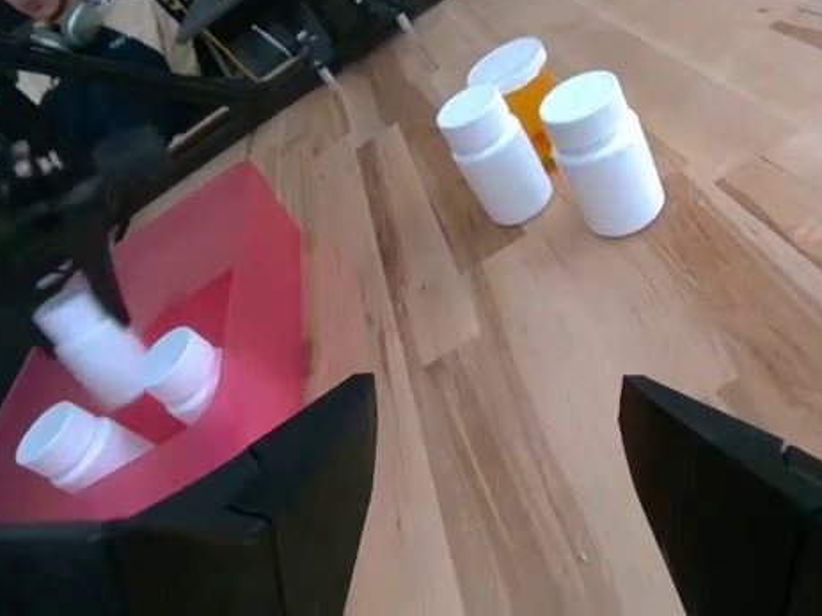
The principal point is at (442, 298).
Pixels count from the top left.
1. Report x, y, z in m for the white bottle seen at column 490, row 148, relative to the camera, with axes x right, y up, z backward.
(0.019, 0.078, -0.299)
